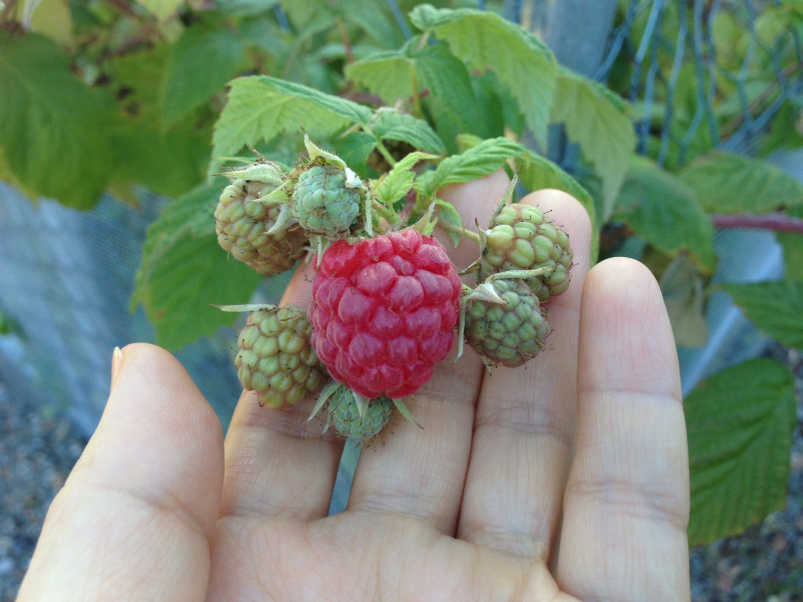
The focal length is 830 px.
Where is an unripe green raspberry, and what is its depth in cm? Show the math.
Location: (279, 357)
Endpoints: (269, 307), (289, 404)
Size in pixels = √((289 - 269)² + (404 - 307)²) = 99 px
Physical size ≈ 1.3 cm
Distance = focal length × physical size / size in pixels = 830 × 1.3 / 99 = 10.9 cm
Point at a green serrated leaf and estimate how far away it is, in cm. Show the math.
Location: (739, 448)
Endpoints: (719, 537), (757, 360)
Size in pixels = √((757 - 719)² + (537 - 360)²) = 181 px
Physical size ≈ 3.8 cm
Distance = focal length × physical size / size in pixels = 830 × 3.8 / 181 = 17.4 cm
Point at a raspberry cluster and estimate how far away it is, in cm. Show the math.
Location: (379, 288)
Endpoints: (220, 242), (564, 290)
Size in pixels = √((564 - 220)² + (290 - 242)²) = 347 px
Physical size ≈ 4.5 cm
Distance = focal length × physical size / size in pixels = 830 × 4.5 / 347 = 10.8 cm
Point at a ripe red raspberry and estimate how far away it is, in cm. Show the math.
Location: (384, 311)
Endpoints: (361, 395), (408, 230)
Size in pixels = √((408 - 361)² + (395 - 230)²) = 172 px
Physical size ≈ 2.1 cm
Distance = focal length × physical size / size in pixels = 830 × 2.1 / 172 = 10.1 cm
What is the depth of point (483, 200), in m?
0.131
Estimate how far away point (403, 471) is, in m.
0.125
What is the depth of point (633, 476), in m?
0.114
